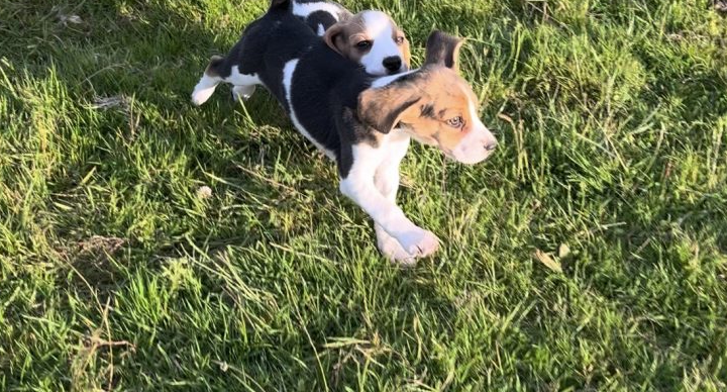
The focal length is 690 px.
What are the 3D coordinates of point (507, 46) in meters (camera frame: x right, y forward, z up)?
(0.78, 3.74, 0.81)

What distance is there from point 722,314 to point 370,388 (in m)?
1.36

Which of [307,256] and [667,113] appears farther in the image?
[667,113]

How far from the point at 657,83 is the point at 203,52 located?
2.47m

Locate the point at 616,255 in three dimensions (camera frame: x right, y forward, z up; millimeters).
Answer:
(1035, 2802, -242)

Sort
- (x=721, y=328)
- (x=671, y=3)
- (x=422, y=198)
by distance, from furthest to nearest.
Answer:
(x=671, y=3)
(x=422, y=198)
(x=721, y=328)

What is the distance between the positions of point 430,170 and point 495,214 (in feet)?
1.24

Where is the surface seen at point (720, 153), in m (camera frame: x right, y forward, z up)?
(1.65, 3.16, 0.20)

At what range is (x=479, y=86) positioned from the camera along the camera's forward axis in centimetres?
355

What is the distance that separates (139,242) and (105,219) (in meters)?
0.22

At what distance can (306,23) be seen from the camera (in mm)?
3246

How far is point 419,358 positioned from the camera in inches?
97.4

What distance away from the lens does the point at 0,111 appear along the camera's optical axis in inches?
135

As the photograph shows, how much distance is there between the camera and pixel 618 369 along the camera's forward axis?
2455 millimetres

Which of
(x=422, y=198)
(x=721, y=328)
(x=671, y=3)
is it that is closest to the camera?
(x=721, y=328)

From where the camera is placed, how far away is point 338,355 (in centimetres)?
253

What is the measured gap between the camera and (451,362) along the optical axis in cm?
242

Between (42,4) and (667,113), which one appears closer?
(667,113)

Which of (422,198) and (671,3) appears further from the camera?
(671,3)

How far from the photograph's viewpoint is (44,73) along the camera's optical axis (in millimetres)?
3765

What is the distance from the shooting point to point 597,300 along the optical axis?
265 centimetres

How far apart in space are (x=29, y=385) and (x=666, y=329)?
2.36 metres

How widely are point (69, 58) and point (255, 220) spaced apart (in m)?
1.65
